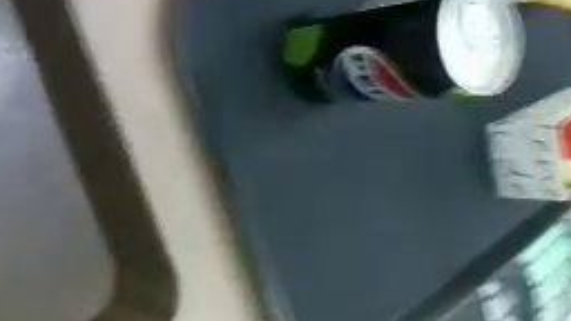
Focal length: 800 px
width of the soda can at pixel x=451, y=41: 4.6 cm
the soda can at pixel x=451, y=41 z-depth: 33.4 cm
